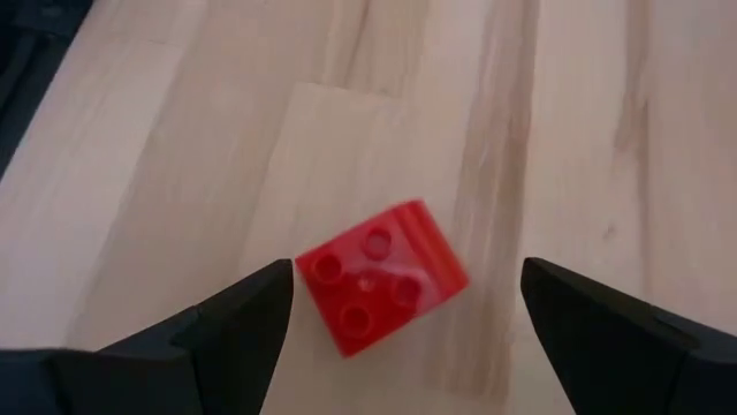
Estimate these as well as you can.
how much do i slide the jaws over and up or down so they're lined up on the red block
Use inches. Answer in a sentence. Go 0.3 in to the left and 0.1 in up.
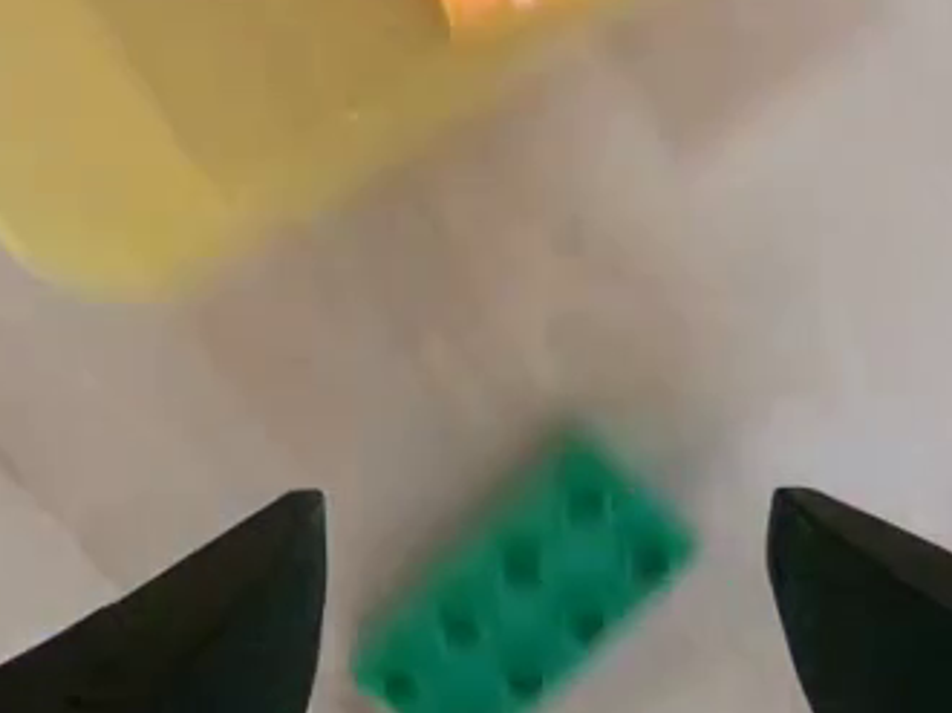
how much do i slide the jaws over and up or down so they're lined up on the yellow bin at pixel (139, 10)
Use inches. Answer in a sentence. Go 2.5 in to the left and 2.2 in up.
